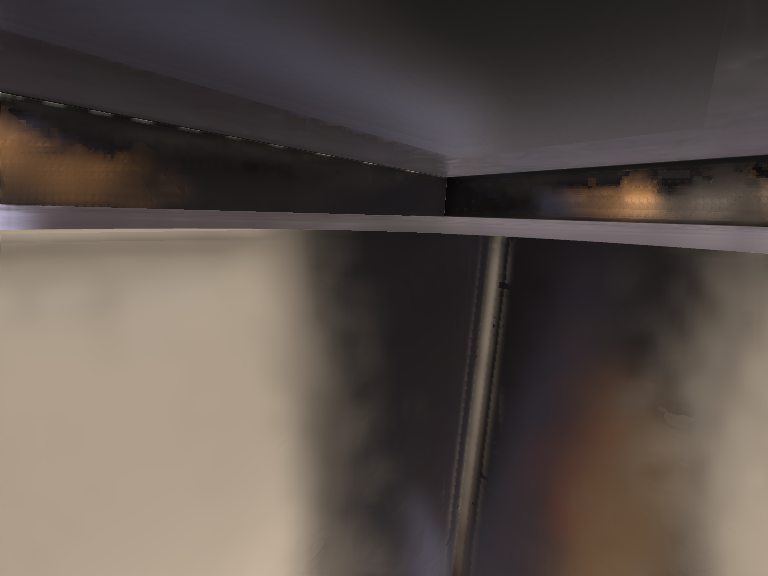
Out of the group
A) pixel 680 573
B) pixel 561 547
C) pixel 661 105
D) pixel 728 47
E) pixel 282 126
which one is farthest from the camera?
pixel 561 547

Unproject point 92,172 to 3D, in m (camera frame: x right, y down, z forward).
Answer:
(-0.157, -0.062, 0.161)

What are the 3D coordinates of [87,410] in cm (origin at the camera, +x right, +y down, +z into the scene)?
(-10.4, 4.3, 10.5)

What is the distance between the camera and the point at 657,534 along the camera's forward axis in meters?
0.25

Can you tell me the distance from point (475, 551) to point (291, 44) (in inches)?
21.06

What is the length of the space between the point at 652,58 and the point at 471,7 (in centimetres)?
6.5

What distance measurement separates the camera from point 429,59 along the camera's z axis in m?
0.10

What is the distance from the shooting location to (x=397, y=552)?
0.29 meters

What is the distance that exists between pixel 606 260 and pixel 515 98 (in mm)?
185

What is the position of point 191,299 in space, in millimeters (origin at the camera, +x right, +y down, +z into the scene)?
(-78, 5, 122)

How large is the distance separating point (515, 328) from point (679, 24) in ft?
0.87

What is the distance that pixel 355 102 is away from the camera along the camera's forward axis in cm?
13.7

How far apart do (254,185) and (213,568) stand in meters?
0.23

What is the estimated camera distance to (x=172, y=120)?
0.17 meters

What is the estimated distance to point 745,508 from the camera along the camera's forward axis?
213mm

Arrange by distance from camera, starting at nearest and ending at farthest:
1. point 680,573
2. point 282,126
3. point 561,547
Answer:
1. point 282,126
2. point 680,573
3. point 561,547

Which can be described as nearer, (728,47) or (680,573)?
(728,47)

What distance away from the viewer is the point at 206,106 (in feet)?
0.49

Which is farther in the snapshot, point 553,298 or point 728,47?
point 553,298

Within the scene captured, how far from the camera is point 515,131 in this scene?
17.4 centimetres

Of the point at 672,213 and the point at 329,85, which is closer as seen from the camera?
the point at 329,85

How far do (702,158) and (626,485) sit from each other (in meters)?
0.28

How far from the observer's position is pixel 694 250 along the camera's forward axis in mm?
211
